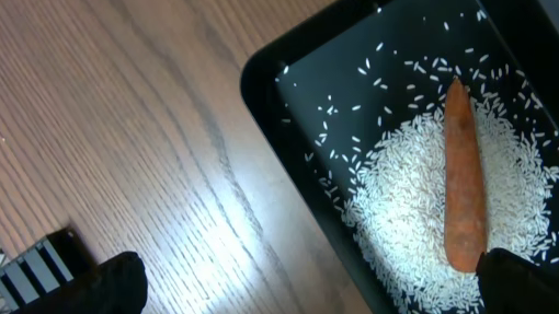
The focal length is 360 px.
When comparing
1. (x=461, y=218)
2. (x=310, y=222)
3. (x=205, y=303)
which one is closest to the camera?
(x=461, y=218)

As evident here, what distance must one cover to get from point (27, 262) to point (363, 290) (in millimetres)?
258

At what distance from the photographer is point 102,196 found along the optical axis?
0.30 m

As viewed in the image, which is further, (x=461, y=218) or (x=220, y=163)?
(x=220, y=163)

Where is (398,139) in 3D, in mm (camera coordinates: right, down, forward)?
(86, -13, 250)

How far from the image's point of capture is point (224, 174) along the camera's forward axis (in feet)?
0.92

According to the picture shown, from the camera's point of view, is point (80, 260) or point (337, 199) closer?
point (337, 199)

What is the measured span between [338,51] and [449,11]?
0.274 feet

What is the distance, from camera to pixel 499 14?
225mm

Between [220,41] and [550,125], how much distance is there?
247 millimetres

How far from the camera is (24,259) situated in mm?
295

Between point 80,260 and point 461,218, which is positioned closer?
point 461,218

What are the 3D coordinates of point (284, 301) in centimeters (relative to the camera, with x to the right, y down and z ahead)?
(0.4, 11.3, 28.2)

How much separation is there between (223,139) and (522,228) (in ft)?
0.75

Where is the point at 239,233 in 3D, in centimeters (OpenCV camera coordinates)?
(-3.0, 5.9, 28.3)

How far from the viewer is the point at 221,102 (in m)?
0.28

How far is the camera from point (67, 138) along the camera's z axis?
11.85 inches

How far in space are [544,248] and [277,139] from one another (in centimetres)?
20.7

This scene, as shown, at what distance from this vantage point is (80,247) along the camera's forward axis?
30.8 cm

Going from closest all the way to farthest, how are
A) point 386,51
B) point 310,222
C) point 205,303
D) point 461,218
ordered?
1. point 461,218
2. point 386,51
3. point 310,222
4. point 205,303

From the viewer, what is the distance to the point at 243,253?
28.4cm

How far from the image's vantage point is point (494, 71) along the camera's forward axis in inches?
9.27

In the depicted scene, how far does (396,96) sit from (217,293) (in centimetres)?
20.6
